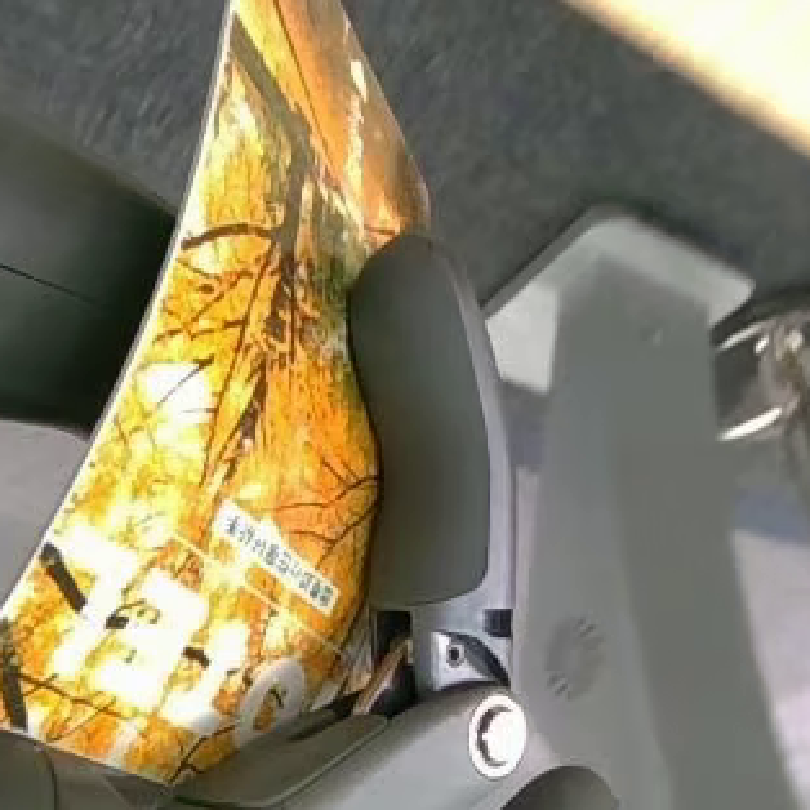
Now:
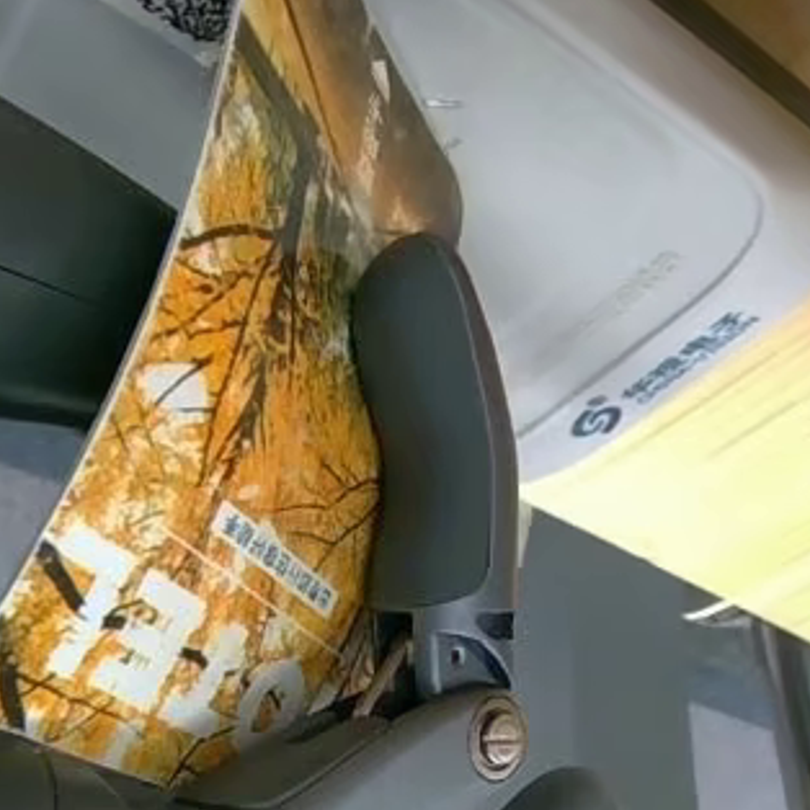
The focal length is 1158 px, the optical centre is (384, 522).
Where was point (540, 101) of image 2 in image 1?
out of view
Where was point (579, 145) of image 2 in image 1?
out of view
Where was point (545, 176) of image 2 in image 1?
out of view
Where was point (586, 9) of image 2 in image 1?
out of view
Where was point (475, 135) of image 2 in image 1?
out of view
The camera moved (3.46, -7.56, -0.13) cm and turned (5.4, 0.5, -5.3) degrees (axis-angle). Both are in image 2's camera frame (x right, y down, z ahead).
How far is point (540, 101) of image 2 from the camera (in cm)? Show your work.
Match in image 1: out of view, so can't triangulate
Estimated depth ≈ 14.5 cm
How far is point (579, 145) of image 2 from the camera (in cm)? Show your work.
Match in image 1: out of view, so can't triangulate
Estimated depth ≈ 15.1 cm
